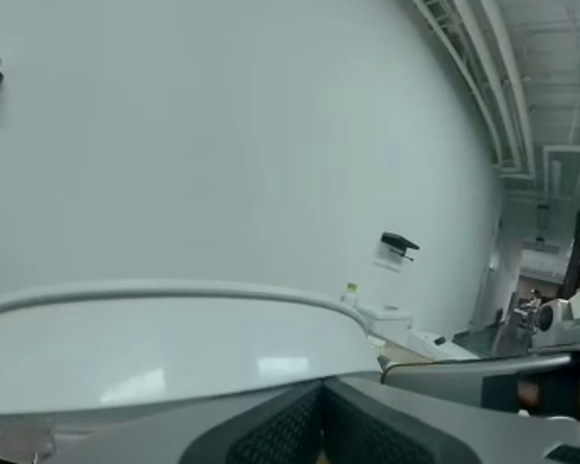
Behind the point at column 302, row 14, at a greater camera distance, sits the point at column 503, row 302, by 2.47 meters.
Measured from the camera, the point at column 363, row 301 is 1.27 meters away.
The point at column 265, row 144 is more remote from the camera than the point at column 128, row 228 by 0.21 meters.
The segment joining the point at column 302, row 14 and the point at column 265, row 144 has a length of 0.57 meters.
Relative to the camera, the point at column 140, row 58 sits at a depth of 0.58 meters.
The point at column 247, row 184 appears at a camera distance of 0.82 meters.
